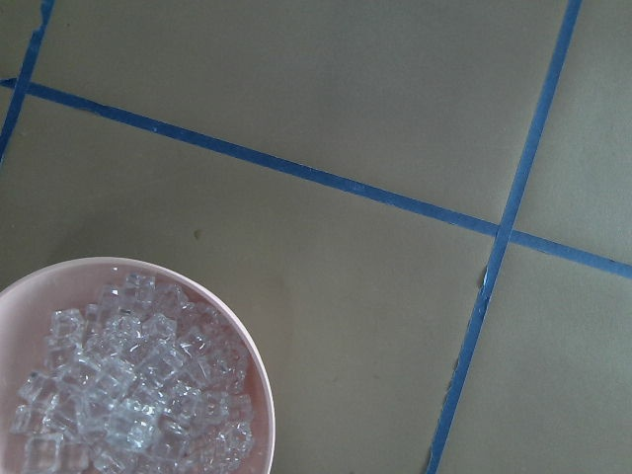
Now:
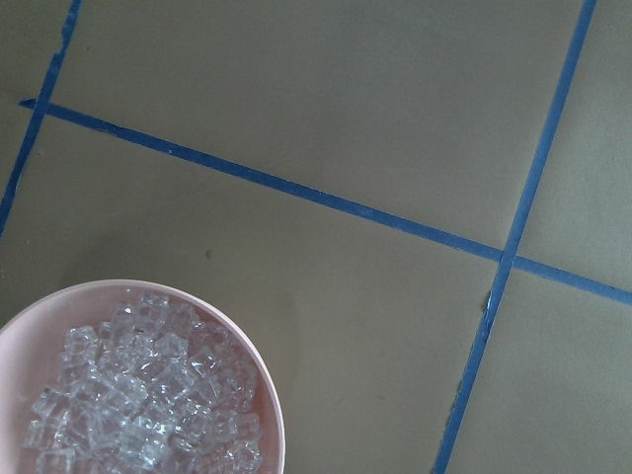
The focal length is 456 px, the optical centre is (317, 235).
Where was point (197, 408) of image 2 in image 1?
[186, 389]
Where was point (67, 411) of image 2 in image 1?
[55, 395]
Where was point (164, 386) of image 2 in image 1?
[152, 368]
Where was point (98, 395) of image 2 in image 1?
[85, 378]
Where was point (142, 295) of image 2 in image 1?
[128, 275]
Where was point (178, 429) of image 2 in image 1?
[167, 411]
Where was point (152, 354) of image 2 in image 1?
[140, 335]
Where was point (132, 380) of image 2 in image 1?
[120, 363]
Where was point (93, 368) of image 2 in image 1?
[80, 351]
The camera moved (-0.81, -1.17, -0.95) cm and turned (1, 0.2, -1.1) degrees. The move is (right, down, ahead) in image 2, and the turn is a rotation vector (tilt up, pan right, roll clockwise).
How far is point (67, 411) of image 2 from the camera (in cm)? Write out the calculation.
Same point in image 1: (55, 395)
Lens distortion: small
Corrected for the turn = (55, 395) rotated by (-1, -0.2, 1.1) degrees = (48, 399)
Disparity in x = 48 − 67 = -19 px
Pixels from centre = 48 − 317 = -269 px
Depth = (focal length × move right − pixels from centre × move ahead) ÷ disparity = (456 × (-0.81) − (-269) × (-0.95)) ÷ (-19) = (-369.36 − 255.55) ÷ (-19) = -624.91 ÷ (-19) = 32.9 cm
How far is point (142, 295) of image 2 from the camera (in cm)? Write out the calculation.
Same point in image 1: (128, 275)
Lens distortion: small
Corrected for the turn = (128, 275) rotated by (-1, -0.2, 1.1) degrees = (125, 279)
Disparity in x = 125 − 142 = -17 px
Pixels from centre = 125 − 317 = -192 px
Depth = (focal length × move right − pixels from centre × move ahead) ÷ disparity = (456 × (-0.81) − (-192) × (-0.95)) ÷ (-17) = (-369.36 − 182.4) ÷ (-17) = -551.76 ÷ (-17) = 32.5 cm
